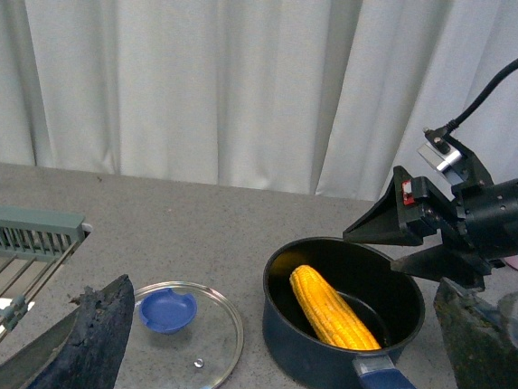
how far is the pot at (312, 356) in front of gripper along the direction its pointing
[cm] ~15.1 centimetres
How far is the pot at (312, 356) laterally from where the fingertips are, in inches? Right: 2.0 inches
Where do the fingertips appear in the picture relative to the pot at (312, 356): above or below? Above
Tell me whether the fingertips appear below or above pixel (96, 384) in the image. Above
